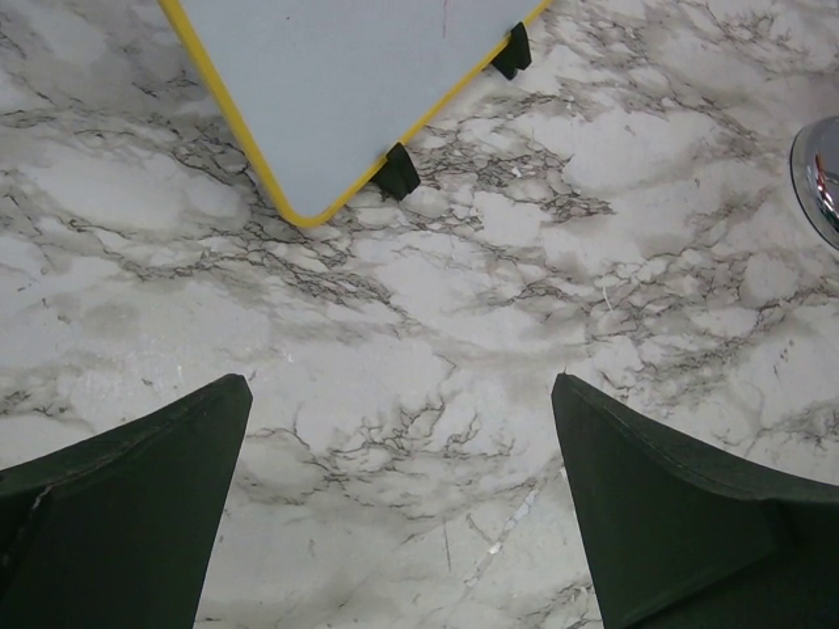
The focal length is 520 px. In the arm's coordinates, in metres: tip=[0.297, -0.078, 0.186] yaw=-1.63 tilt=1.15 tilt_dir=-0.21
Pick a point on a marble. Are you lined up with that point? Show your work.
Marble: at (604, 228)
Spot straight below the gripper: (314, 420)
Gap right in the image ≈ 0.220 m
Gap up in the image ≈ 0.156 m
Image right, in the arm's axes = (cos(yaw), sin(yaw)) = (cos(-1.63), sin(-1.63)) = (-0.059, -0.998)
Image up, in the arm's axes = (-sin(yaw), cos(yaw)) = (0.998, -0.059)
Move = gap right × image right + gap up × image up = 0.220 × (-0.059, -0.998) + 0.156 × (0.998, -0.059) = (0.143, -0.229) m
Goal = tip + move = (0.297, -0.078) + (0.143, -0.229) = (0.440, -0.307) m
Distance to move = √(0.143² + (-0.229)²) = 0.270 m
Lined up (within 0.02 m)? 0.270 ≥ 0.02, so no
